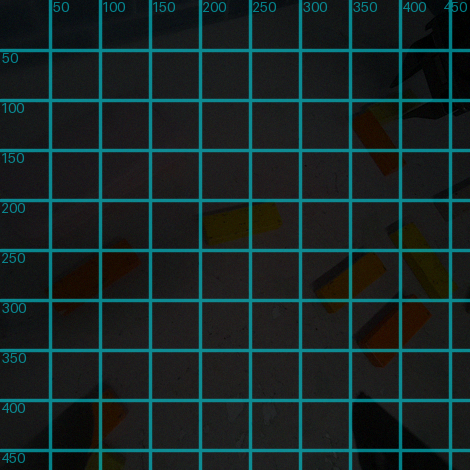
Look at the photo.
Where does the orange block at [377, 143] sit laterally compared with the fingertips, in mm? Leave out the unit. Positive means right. 209
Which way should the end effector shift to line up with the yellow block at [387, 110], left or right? right
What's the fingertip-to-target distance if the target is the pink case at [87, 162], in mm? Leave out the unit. 268
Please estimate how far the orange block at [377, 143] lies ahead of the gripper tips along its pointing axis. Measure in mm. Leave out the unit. 315
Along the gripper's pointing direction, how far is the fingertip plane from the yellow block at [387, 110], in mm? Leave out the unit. 357
